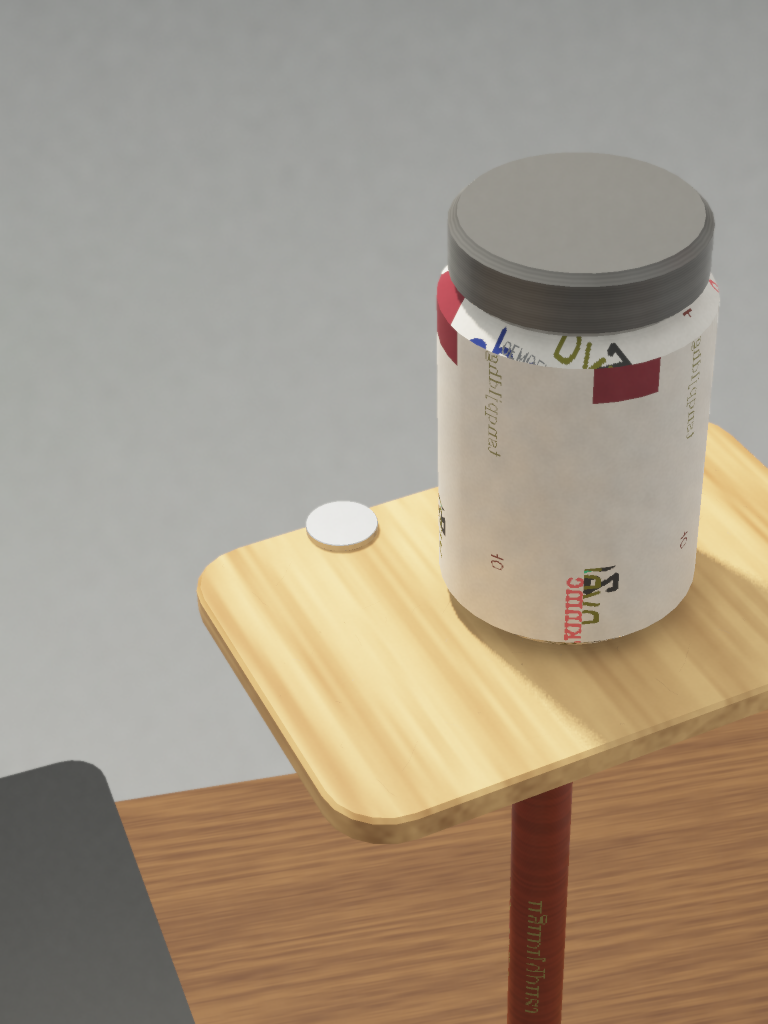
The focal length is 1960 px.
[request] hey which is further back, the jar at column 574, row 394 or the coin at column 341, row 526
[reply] the coin
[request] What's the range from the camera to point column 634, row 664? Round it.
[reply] 0.45 m
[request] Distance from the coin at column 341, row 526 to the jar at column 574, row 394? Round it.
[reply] 0.10 m
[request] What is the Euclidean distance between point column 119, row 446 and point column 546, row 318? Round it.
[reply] 1.97 m
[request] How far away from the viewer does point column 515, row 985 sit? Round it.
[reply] 0.55 m
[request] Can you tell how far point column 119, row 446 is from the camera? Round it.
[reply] 2.34 m
